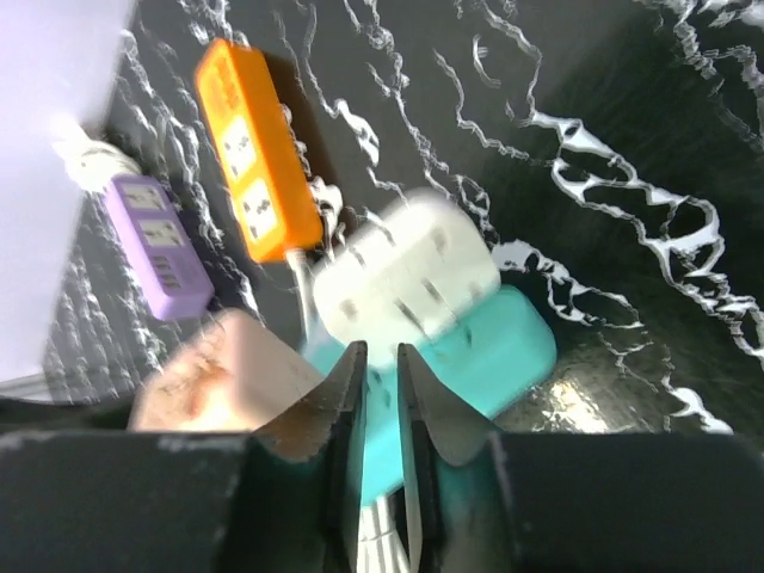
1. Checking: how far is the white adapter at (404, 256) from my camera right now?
~16.7 centimeters.
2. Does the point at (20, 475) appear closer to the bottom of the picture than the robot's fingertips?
Yes.
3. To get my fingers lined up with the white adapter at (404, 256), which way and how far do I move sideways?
0.8 centimeters right.
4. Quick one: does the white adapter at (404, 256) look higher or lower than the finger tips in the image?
Higher.
